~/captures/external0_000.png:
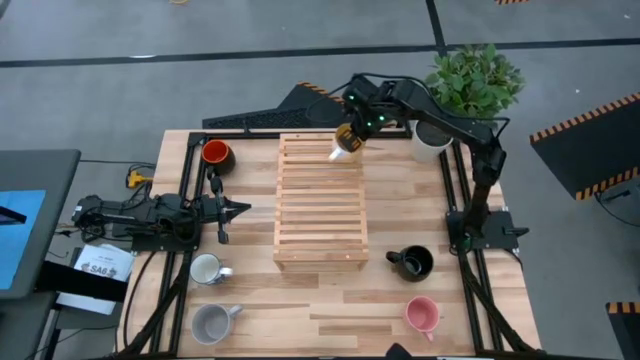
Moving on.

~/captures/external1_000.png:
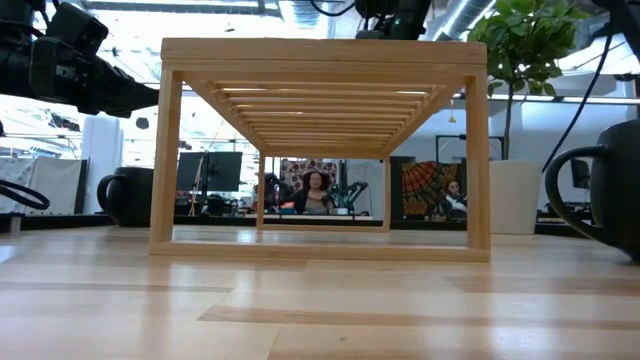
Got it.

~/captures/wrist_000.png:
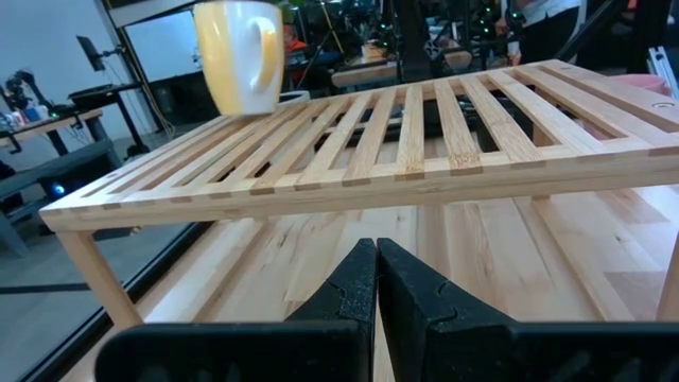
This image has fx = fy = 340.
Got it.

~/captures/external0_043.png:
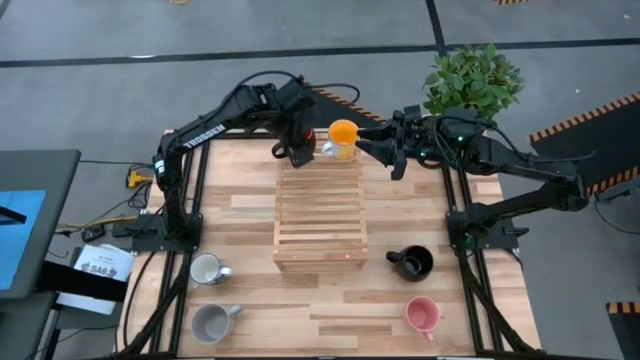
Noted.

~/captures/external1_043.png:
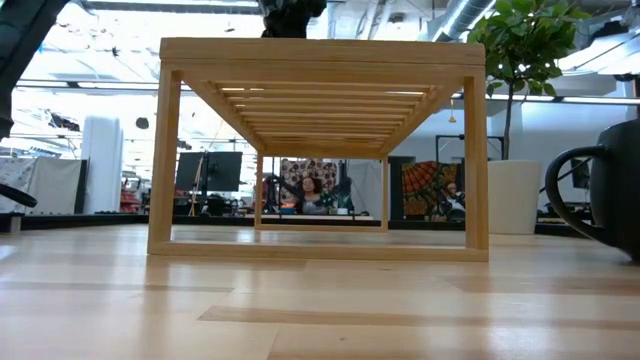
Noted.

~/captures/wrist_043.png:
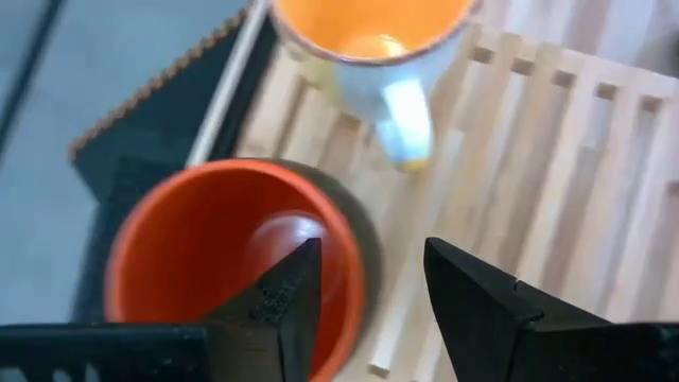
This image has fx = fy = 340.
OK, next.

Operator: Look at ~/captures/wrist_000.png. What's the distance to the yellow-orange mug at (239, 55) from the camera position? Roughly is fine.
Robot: 0.33 m
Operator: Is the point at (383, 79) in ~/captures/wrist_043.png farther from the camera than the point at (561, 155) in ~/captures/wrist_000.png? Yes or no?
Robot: no
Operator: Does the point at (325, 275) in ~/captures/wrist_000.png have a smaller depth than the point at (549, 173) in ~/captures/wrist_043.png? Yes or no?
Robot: no
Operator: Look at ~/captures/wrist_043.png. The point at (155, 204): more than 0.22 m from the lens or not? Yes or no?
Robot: no
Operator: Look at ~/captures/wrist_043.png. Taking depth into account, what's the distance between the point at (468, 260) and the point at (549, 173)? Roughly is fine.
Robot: 0.16 m
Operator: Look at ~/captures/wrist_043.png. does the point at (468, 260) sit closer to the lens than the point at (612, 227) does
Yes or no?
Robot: yes
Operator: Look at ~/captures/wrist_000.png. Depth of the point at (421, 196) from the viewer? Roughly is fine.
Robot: 0.18 m
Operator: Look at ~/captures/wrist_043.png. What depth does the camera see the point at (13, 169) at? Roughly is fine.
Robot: 1.22 m
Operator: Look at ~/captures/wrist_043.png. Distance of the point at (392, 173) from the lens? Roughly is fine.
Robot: 0.22 m
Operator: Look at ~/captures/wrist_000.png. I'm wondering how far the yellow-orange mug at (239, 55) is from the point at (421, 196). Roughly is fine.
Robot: 0.25 m
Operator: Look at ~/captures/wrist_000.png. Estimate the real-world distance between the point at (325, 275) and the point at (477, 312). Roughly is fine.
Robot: 0.36 m
